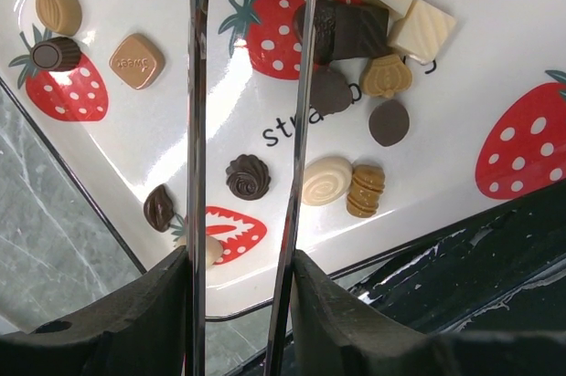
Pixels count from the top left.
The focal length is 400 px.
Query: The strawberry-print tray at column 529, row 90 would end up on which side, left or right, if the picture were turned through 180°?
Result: left
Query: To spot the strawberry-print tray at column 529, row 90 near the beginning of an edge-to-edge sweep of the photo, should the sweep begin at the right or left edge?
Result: right
